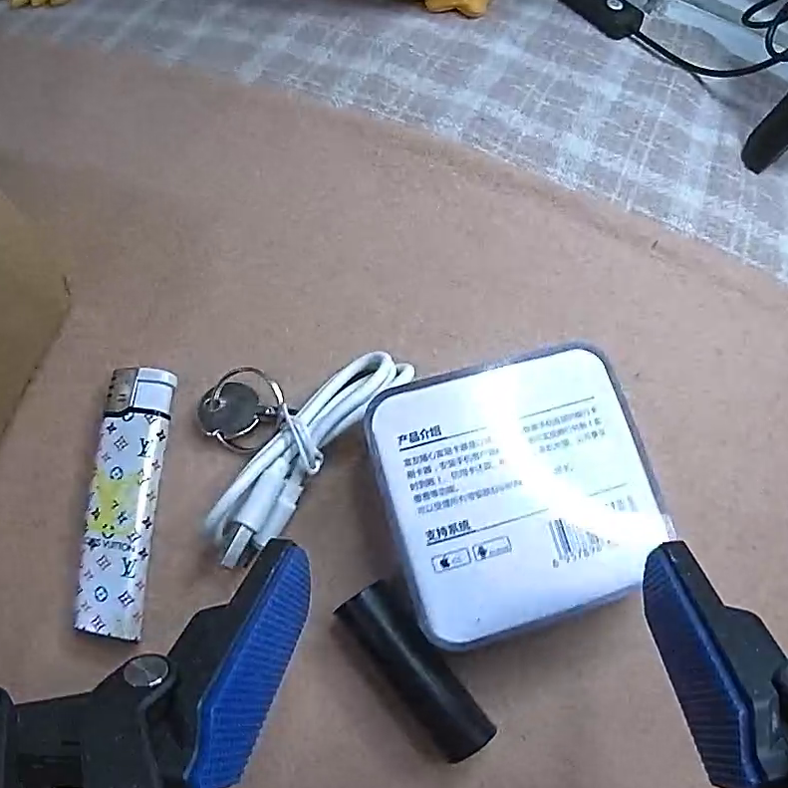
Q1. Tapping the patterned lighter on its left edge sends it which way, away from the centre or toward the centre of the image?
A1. toward the centre

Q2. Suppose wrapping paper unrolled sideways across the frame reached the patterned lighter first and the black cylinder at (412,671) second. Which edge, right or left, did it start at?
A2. left

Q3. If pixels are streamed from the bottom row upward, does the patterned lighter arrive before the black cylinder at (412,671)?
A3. no

